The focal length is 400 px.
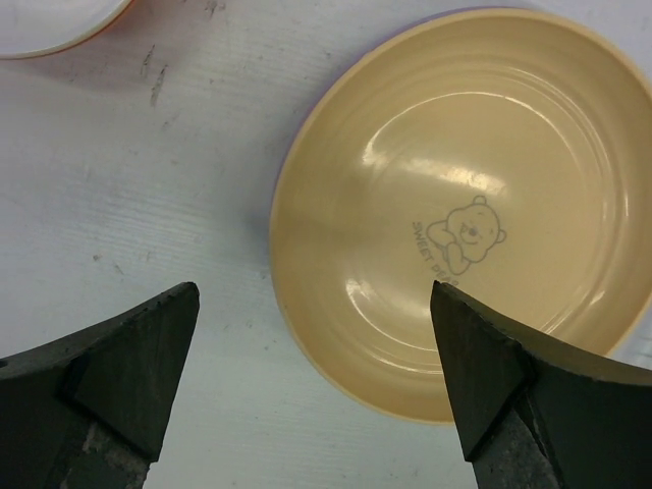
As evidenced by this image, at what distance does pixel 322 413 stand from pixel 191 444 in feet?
0.271

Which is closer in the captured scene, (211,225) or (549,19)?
(549,19)

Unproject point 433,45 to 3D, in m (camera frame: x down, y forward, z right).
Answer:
(-0.087, 0.170, 0.044)

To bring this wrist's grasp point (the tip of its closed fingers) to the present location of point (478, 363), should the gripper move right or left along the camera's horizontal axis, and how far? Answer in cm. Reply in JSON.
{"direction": "right", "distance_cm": 4.7}

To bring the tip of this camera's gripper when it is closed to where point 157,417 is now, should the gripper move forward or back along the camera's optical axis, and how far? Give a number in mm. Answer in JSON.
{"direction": "back", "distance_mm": 31}

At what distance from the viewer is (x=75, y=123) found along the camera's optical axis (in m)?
0.181

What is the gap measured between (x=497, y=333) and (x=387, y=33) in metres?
0.152

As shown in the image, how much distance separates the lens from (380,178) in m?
0.196

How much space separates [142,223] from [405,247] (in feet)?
0.443

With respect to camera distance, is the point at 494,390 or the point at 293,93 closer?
the point at 494,390

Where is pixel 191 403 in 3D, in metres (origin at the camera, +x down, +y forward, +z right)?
(0.092, 0.232, -0.083)

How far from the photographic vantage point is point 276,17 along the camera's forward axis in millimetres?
178

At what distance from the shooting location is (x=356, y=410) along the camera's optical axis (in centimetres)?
24.8

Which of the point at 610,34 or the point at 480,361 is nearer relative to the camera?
the point at 480,361

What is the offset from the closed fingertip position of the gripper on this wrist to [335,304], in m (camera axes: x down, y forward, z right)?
(0.005, 0.061, 0.010)

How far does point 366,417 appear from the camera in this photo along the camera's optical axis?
9.86 inches

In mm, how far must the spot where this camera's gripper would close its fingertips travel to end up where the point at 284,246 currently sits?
46

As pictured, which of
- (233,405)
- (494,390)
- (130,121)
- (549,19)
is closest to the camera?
(494,390)

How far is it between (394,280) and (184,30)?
0.156 metres

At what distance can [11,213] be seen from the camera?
0.189 metres

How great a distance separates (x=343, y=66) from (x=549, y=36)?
90mm

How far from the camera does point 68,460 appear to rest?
7.9 centimetres

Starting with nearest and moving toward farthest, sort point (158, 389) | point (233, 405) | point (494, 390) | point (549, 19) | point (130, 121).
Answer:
point (494, 390) → point (158, 389) → point (549, 19) → point (130, 121) → point (233, 405)

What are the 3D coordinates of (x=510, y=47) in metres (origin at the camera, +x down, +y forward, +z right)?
(-0.089, 0.175, 0.079)

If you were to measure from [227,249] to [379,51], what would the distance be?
0.390ft

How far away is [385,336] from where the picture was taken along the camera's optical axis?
8.67 inches

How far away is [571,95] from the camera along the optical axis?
0.188 m
